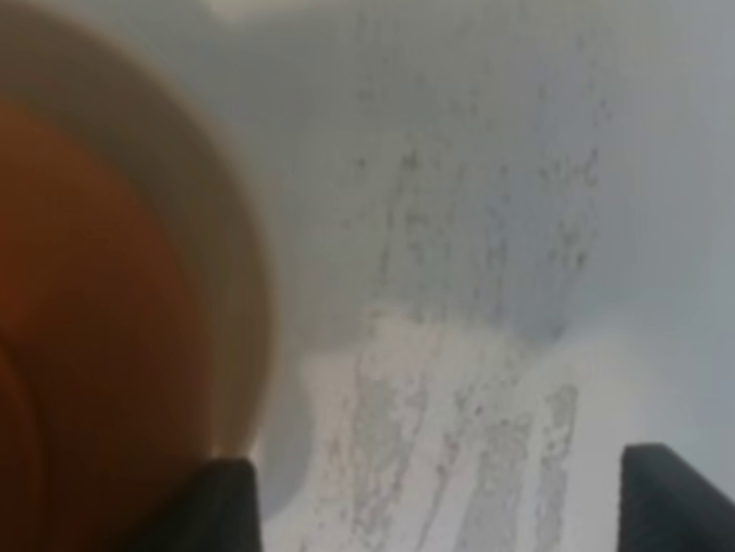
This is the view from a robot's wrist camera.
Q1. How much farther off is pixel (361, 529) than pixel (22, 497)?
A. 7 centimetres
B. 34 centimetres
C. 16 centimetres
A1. A

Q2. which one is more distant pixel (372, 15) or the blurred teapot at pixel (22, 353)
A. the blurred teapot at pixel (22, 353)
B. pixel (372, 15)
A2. B

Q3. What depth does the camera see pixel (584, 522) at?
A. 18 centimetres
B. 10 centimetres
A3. A

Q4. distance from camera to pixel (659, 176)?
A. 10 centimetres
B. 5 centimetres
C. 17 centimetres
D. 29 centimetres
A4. C

